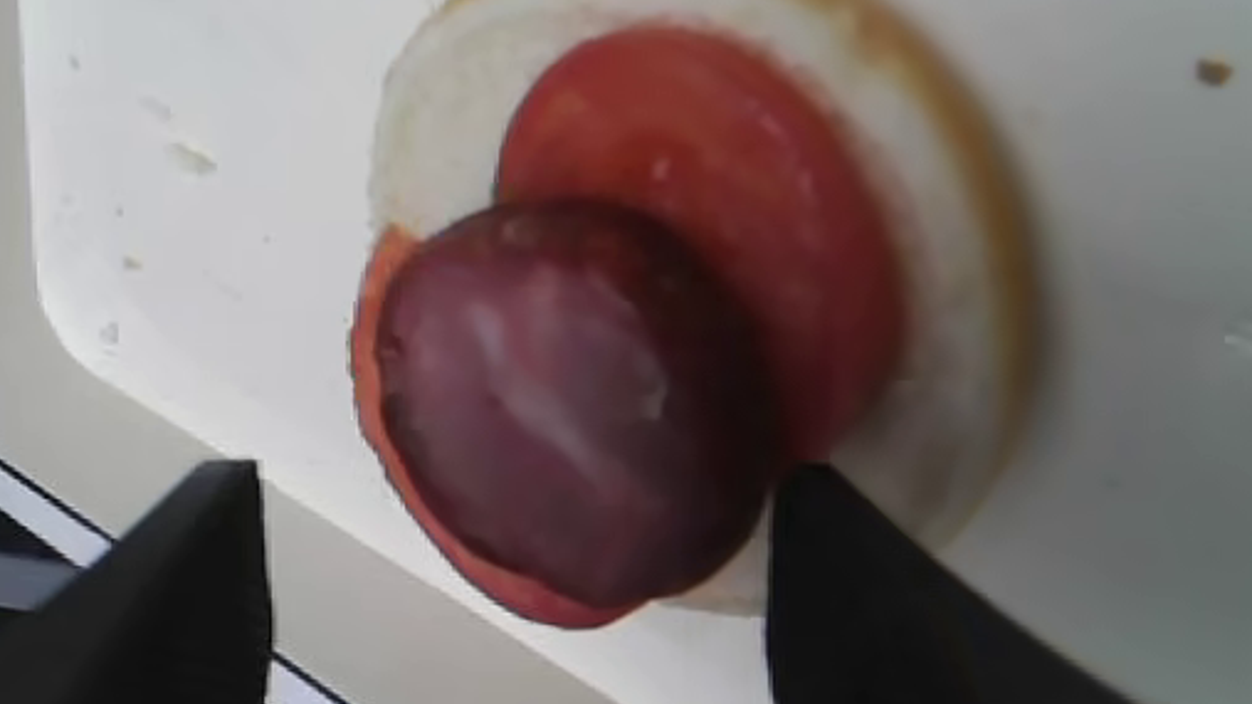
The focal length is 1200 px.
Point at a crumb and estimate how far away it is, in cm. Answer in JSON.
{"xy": [1213, 70], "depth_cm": 12.3}
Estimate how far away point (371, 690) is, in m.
0.210
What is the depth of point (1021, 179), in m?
0.137
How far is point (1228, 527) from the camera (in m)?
0.139
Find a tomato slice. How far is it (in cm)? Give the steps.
Position in the image: (665, 119)
Edges: (560, 60), (893, 370)
Span in the image = √((893 - 560)² + (370 - 60)²) = 455 px
Physical span ≈ 5.2 cm
Depth = focal length × physical span / span in the image = 1200 × 5.2 / 455 = 13.7 cm
